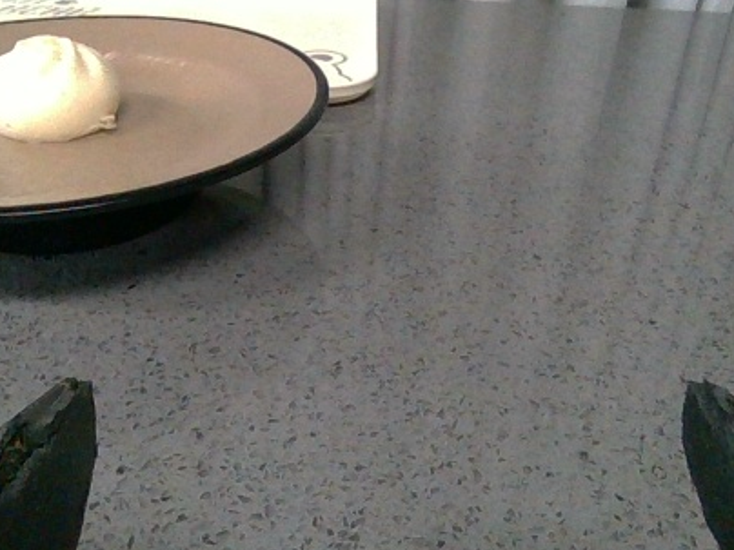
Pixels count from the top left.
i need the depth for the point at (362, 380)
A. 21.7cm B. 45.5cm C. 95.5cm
A.
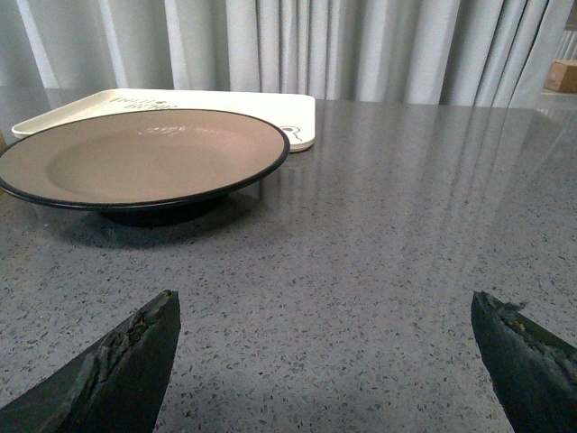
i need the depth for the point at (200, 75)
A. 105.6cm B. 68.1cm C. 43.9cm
B.
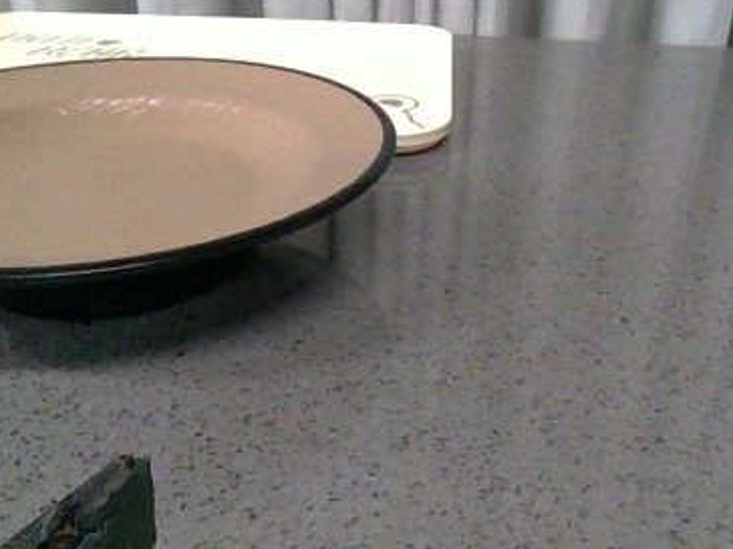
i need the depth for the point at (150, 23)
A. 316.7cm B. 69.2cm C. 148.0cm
B.
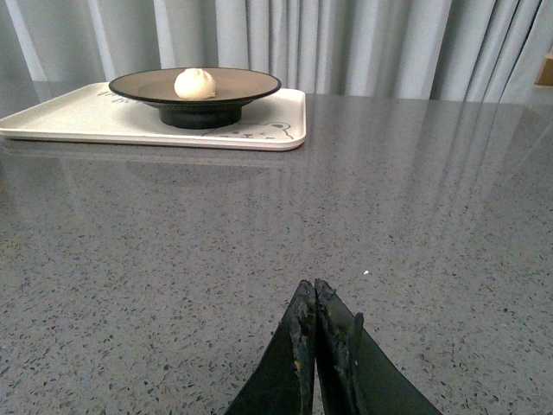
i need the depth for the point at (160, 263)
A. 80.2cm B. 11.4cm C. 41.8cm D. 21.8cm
D.
